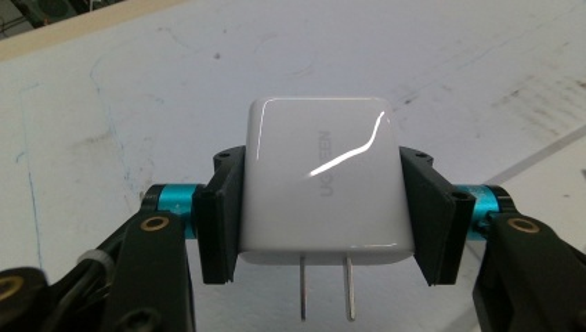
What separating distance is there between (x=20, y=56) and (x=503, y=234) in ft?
1.15

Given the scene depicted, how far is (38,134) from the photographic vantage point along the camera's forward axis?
204mm

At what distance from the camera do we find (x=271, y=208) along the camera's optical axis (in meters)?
0.09

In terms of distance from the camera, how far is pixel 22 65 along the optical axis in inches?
9.64

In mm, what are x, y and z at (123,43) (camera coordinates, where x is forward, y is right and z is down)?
(255, -144, -104)

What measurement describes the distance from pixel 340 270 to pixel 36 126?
0.743 feet

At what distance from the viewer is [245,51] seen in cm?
24.2

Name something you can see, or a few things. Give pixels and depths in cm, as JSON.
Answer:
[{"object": "charger", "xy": [321, 181], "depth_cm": 9.4}]

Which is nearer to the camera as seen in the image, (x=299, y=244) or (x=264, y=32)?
(x=299, y=244)

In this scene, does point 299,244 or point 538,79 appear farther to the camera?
point 538,79

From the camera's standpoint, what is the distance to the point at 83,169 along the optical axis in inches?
7.38

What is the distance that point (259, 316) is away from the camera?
140 millimetres

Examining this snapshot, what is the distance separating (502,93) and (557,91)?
3.7cm

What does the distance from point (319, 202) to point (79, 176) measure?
0.554ft

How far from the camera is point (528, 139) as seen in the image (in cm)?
18.6

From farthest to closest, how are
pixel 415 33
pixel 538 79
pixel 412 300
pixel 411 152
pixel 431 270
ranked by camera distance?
pixel 415 33
pixel 538 79
pixel 412 300
pixel 411 152
pixel 431 270

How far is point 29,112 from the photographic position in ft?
0.71

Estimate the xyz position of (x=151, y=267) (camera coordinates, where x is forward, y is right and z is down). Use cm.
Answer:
(5.6, -2.7, 1.9)
